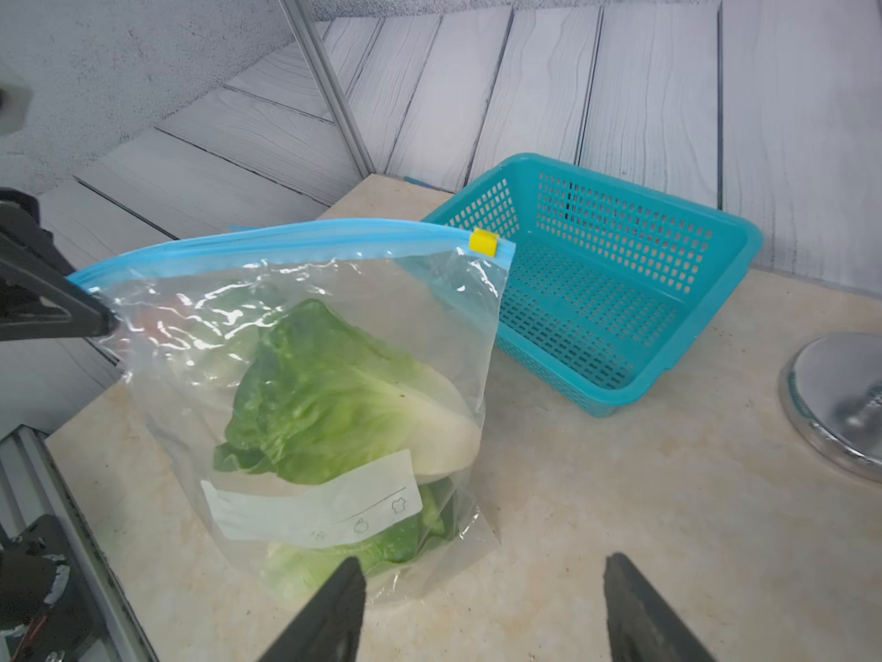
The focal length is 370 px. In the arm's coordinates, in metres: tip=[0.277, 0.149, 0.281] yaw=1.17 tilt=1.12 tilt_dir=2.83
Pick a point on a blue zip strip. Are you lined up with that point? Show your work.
Blue zip strip: at (342, 238)
Spot straight below the gripper: (549, 626)
Gap right in the image ≈ -0.081 m
Gap up in the image ≈ 0.146 m
Image right, in the arm's axes = (cos(yaw), sin(yaw)) = (cos(1.17), sin(1.17)) = (0.390, 0.921)
Image up, in the arm's axes = (-sin(yaw), cos(yaw)) = (-0.921, 0.390)
Move = gap right · image right + gap up · image up = -0.081 · (0.390, 0.921) + 0.146 · (-0.921, 0.390) = (-0.166, -0.018) m
Goal = tip + move = (0.277, 0.149) + (-0.166, -0.018) = (0.111, 0.131) m
Distance to move = √((-0.166)² + (-0.018)²) = 0.167 m
Lined up (within 0.02 m)? 0.167 ≥ 0.02, so no
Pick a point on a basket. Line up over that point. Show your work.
Basket: at (633, 260)
Spot straight below the gripper: (549, 626)
Gap right in the image ≈ 0.139 m
Gap up in the image ≈ 0.351 m
Image right, in the arm's axes = (cos(yaw), sin(yaw)) = (cos(1.17), sin(1.17)) = (0.390, 0.921)
Image up, in the arm's axes = (-sin(yaw), cos(yaw)) = (-0.921, 0.390)
Move = gap right · image right + gap up · image up = 0.139 · (0.390, 0.921) + 0.351 · (-0.921, 0.390) = (-0.269, 0.265) m
Goal = tip + move = (0.277, 0.149) + (-0.269, 0.265) = (0.008, 0.414) m
Distance to move = √((-0.269)² + 0.265²) = 0.378 m
Lined up already (within 0.02 m)? 0.378 ≥ 0.02, so no
